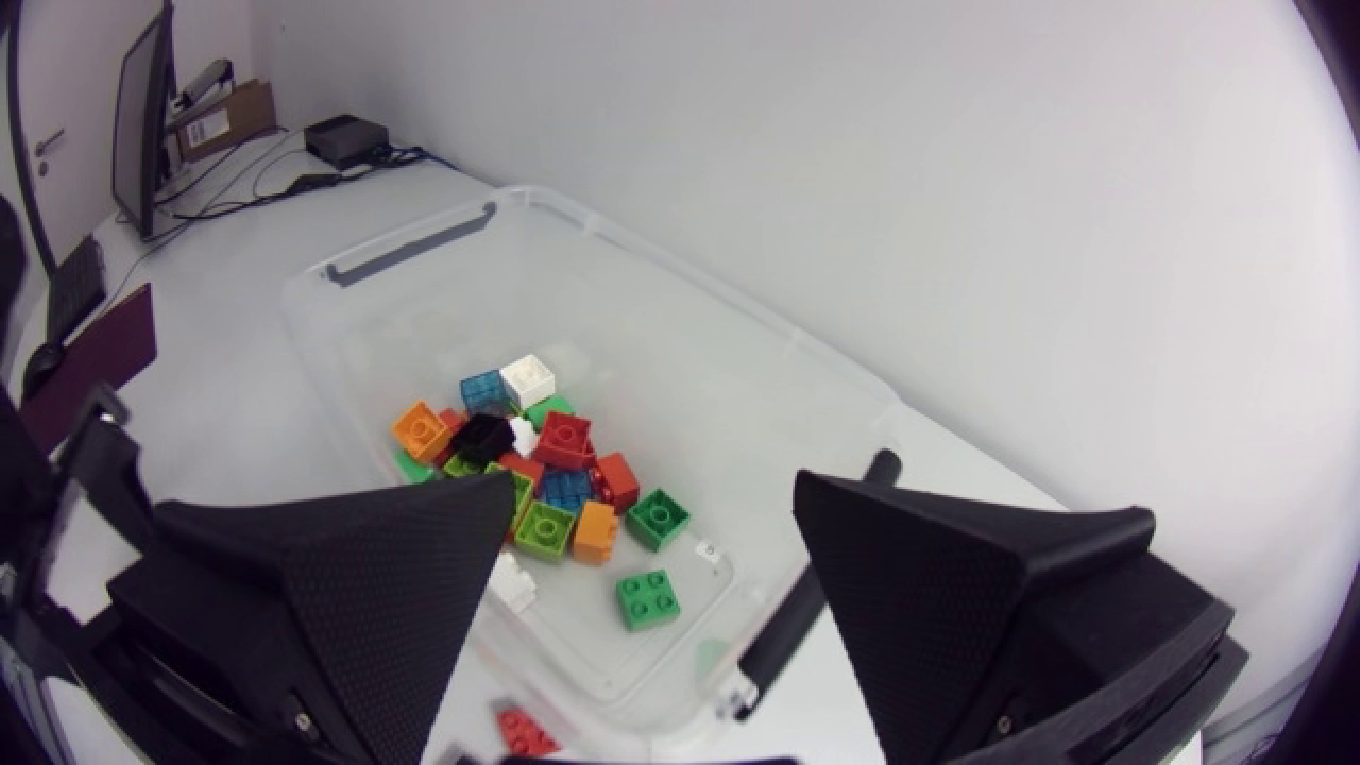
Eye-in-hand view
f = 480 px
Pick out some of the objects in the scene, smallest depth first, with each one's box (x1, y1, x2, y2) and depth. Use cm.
1. orange toy brick: [497, 708, 561, 756]; 19.5 cm
2. green toy brick: [616, 570, 680, 631]; 26.7 cm
3. clear plastic storage box: [285, 187, 907, 759]; 26.9 cm
4. orange toy brick: [572, 502, 618, 565]; 28.4 cm
5. green toy brick: [514, 502, 576, 561]; 29.6 cm
6. orange toy brick: [393, 400, 453, 463]; 30.2 cm
7. blue toy brick: [540, 470, 593, 514]; 31.2 cm
8. red toy brick: [591, 453, 640, 514]; 31.6 cm
9. green toy brick: [625, 489, 691, 550]; 31.7 cm
10. red toy brick: [533, 412, 593, 470]; 31.9 cm
11. white toy brick: [508, 416, 540, 459]; 32.9 cm
12. blue toy brick: [459, 370, 512, 416]; 32.9 cm
13. white toy brick: [499, 355, 557, 410]; 35.3 cm
14. small black box: [304, 115, 389, 172]; 69.7 cm

